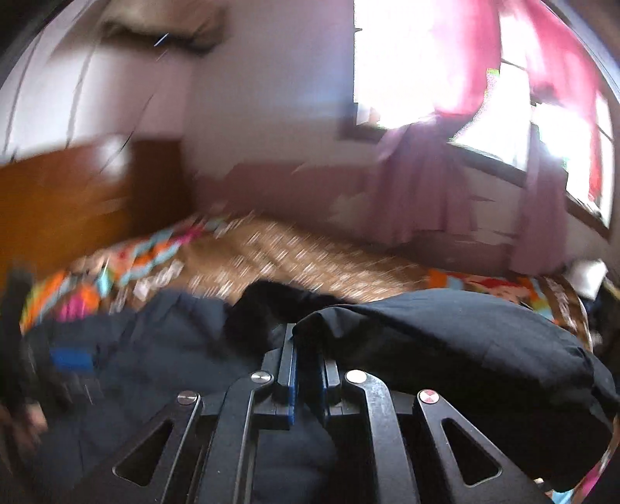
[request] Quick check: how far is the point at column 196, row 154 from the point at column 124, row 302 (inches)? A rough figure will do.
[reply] 39 inches.
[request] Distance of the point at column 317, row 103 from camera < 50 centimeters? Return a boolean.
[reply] False
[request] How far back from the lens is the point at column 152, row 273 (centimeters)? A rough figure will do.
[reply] 59 centimeters.
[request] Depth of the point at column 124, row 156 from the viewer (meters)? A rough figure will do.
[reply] 0.72 meters.
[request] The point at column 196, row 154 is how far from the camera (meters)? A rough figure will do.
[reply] 1.11 meters.
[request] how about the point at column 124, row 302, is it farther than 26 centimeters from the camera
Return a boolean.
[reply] True
